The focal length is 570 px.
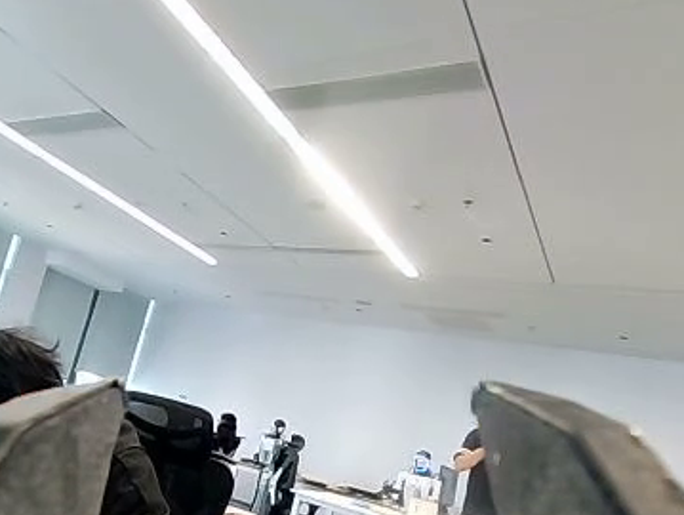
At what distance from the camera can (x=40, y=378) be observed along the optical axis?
0.87 m

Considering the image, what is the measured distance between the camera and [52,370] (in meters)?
0.89

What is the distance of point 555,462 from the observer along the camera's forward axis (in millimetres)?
71

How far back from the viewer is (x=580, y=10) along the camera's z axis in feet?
6.64

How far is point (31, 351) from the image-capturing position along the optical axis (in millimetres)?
883

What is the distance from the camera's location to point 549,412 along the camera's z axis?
0.07 meters

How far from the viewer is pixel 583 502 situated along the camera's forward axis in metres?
0.07

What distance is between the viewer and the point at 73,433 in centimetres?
7.2

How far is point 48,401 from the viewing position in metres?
0.07
